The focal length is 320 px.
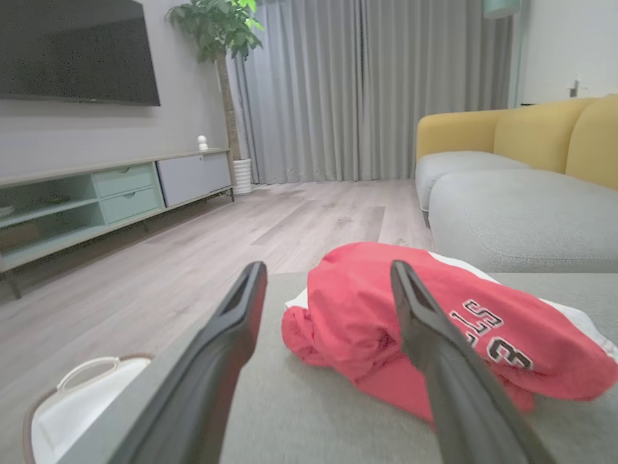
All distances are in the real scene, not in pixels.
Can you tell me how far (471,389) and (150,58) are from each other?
2955 millimetres

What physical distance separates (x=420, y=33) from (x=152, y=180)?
2.917 metres

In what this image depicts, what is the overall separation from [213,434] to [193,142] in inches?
127.79

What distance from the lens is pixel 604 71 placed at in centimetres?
154.6

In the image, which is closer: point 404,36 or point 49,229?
point 49,229

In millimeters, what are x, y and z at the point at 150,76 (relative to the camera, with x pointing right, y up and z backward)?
(-1173, 1154, -2423)

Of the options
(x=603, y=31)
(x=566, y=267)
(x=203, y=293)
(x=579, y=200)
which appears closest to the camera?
(x=566, y=267)

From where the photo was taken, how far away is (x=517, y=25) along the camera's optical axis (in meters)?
2.819

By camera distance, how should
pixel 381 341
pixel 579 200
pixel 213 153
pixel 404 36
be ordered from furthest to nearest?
pixel 404 36
pixel 213 153
pixel 579 200
pixel 381 341

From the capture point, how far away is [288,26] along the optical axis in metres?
3.478

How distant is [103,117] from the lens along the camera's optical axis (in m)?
2.144

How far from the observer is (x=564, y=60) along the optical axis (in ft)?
6.445

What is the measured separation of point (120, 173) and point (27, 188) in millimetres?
442

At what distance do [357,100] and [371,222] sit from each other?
6.685ft

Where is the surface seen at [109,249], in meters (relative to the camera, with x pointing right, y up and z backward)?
(-1.219, -0.107, -1.973)

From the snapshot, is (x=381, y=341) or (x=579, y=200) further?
(x=579, y=200)

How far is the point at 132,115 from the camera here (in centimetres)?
235.7

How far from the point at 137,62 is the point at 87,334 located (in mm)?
2021

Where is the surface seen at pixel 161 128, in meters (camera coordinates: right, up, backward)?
(-1.187, 0.835, -2.643)

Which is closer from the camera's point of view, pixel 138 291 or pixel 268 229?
pixel 138 291

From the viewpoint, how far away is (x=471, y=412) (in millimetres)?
58

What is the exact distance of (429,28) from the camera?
10.274 feet

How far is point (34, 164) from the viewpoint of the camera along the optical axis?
173.3 centimetres
